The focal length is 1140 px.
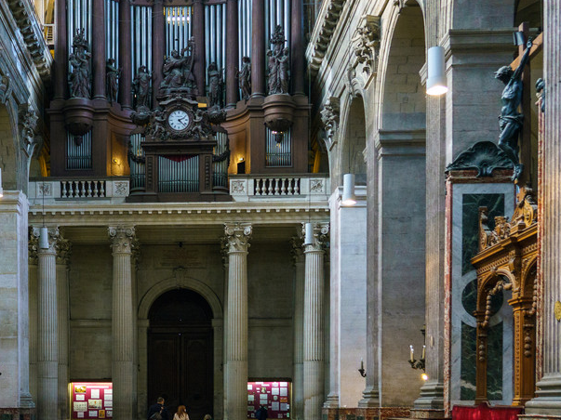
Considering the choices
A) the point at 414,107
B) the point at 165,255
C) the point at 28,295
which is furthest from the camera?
the point at 165,255

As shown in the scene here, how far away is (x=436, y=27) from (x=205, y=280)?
27.2m

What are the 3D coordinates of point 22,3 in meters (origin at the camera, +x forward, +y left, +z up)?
(37.30, 8.53, 6.87)

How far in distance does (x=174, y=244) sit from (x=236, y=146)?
19.4ft

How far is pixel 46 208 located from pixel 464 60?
24066 millimetres

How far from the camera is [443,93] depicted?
2181cm

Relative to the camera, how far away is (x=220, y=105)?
47.9 metres

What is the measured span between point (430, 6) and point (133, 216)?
70.1 ft

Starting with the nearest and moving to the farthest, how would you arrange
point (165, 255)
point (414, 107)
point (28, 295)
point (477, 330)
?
point (477, 330) < point (414, 107) < point (28, 295) < point (165, 255)

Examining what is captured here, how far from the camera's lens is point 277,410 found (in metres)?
49.5

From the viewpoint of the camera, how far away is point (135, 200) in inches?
1736

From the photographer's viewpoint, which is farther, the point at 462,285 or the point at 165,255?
the point at 165,255

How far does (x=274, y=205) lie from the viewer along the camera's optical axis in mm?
44057

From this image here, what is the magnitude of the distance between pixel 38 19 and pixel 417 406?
85.1 ft

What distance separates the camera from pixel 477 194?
2242 centimetres

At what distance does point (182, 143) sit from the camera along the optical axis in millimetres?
44747

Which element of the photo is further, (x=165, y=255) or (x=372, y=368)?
(x=165, y=255)

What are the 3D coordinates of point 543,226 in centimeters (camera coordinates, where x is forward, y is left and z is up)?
(1750, -394, -25)

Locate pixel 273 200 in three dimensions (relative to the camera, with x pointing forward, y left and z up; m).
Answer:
(43.96, 0.26, 0.37)

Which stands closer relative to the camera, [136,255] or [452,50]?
[452,50]

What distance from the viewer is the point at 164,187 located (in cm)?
4465

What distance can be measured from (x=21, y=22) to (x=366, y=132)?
12.4m

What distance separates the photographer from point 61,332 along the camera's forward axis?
155 feet
